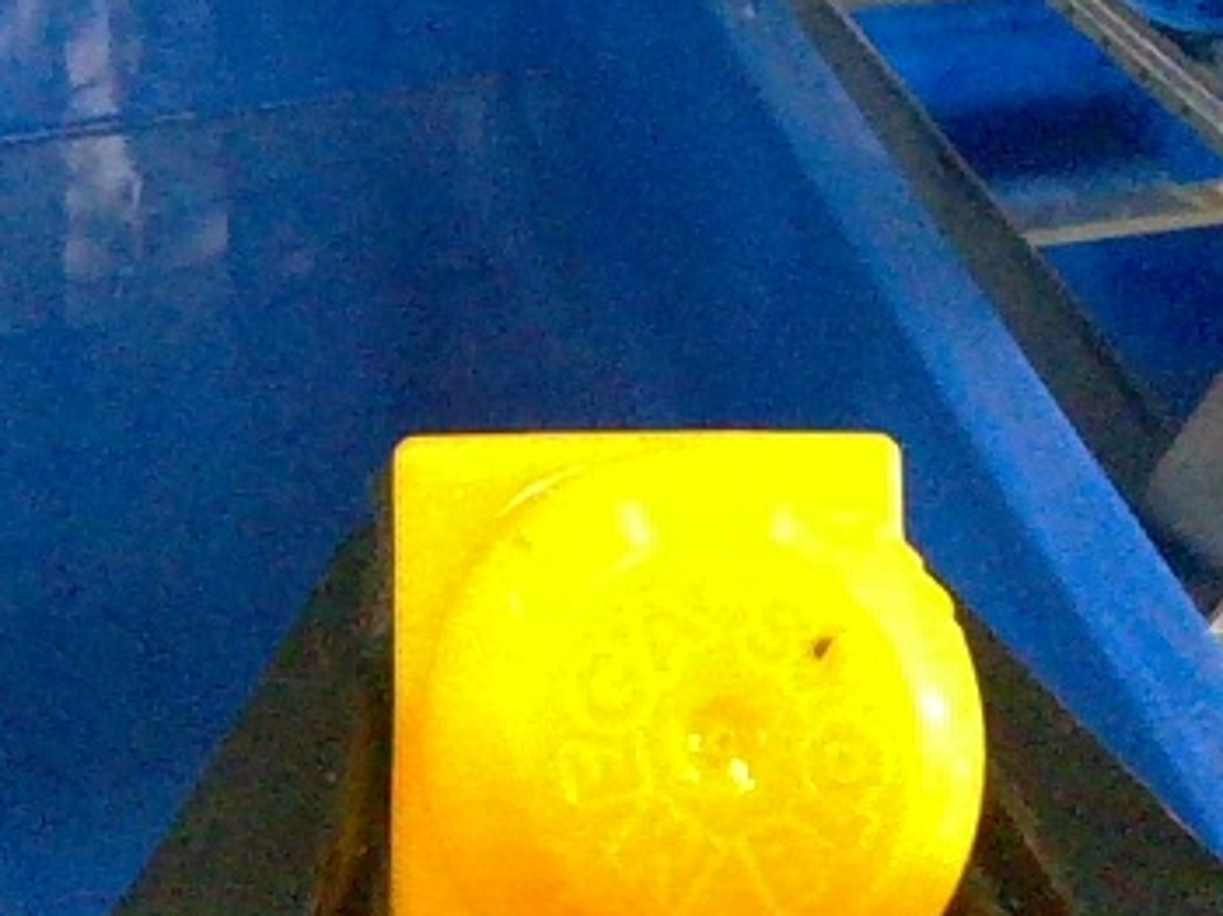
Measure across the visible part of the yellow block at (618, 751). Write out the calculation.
Physical span ~ 3.1 cm
Edge pixels: (393, 751), (987, 751)
Span in pixels = 987 - 393 = 594 px
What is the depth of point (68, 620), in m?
0.41
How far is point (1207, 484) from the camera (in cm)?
37.2
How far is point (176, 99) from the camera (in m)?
0.59
